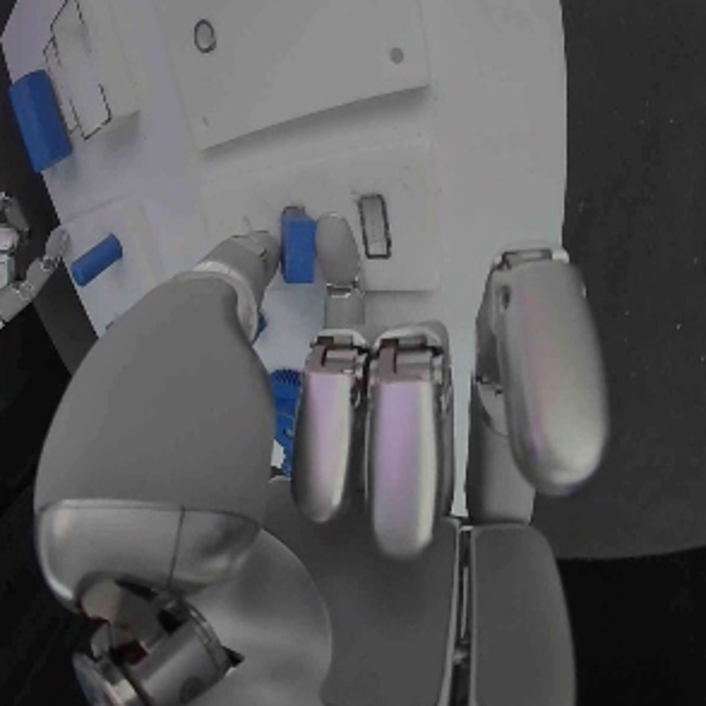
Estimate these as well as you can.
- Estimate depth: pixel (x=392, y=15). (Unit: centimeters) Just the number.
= 8.5
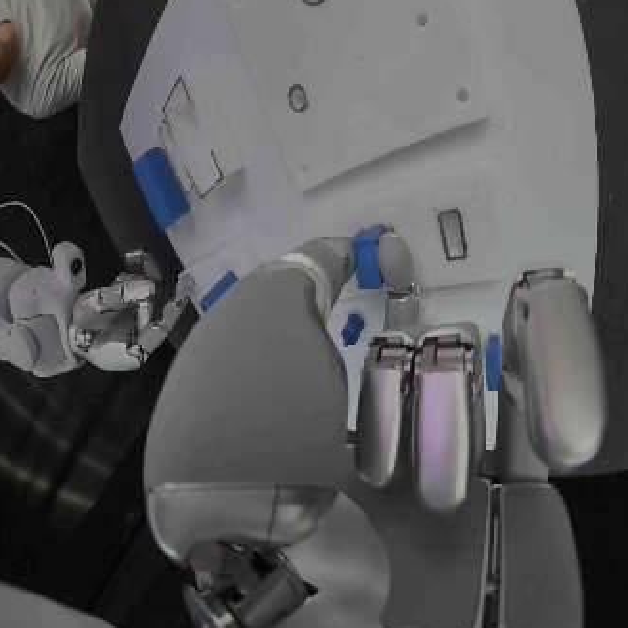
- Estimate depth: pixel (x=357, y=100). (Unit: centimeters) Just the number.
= 10.5
